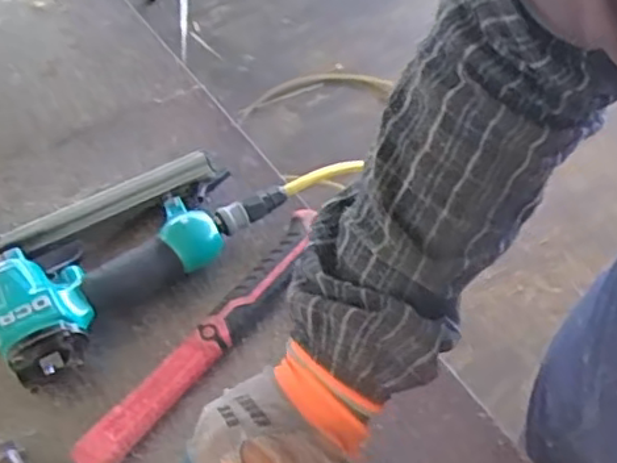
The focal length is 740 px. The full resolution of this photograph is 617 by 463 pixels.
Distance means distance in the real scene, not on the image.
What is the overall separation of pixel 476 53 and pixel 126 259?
0.343 m

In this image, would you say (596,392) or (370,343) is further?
(596,392)

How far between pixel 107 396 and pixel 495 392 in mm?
1037

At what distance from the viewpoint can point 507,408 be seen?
4.700 feet

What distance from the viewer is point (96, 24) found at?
2.921 feet

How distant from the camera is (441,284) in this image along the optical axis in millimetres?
422

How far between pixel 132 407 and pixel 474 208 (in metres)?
0.294

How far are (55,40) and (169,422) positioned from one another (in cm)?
51.5

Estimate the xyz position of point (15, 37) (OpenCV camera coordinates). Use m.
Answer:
(-0.343, -0.227, 0.855)

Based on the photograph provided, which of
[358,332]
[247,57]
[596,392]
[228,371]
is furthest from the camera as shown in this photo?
[247,57]

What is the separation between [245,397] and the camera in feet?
1.471

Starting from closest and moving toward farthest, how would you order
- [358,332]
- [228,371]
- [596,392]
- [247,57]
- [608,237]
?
[358,332] → [596,392] → [228,371] → [608,237] → [247,57]

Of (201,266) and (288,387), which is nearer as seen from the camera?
(288,387)

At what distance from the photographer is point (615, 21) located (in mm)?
336

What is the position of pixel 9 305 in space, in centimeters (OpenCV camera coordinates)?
(-22.9, 5.7, 56.1)

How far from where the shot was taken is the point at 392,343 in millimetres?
413

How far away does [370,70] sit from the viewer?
1930mm

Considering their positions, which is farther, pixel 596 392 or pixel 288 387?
pixel 596 392

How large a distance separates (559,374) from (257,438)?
0.302 m

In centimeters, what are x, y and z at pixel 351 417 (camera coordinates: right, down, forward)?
(2.5, 10.9, 43.4)

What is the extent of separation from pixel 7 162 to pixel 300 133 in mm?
1024

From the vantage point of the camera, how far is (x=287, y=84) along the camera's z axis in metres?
1.932

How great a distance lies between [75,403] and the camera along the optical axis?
0.567m
